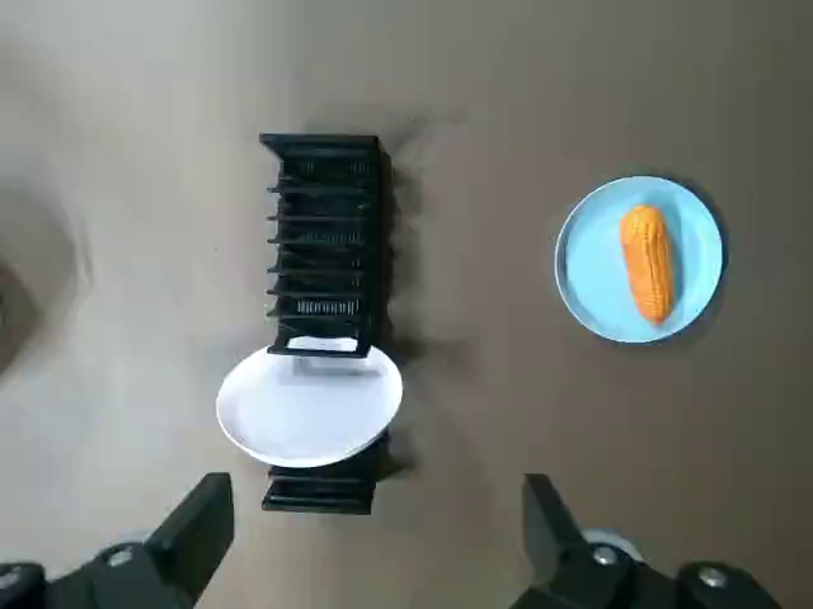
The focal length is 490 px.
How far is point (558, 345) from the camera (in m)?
0.576
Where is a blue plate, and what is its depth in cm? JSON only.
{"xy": [591, 272], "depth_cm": 56.3}
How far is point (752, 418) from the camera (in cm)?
57.7
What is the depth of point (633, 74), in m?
0.538
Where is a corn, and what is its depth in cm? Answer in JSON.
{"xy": [644, 237], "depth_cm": 51.9}
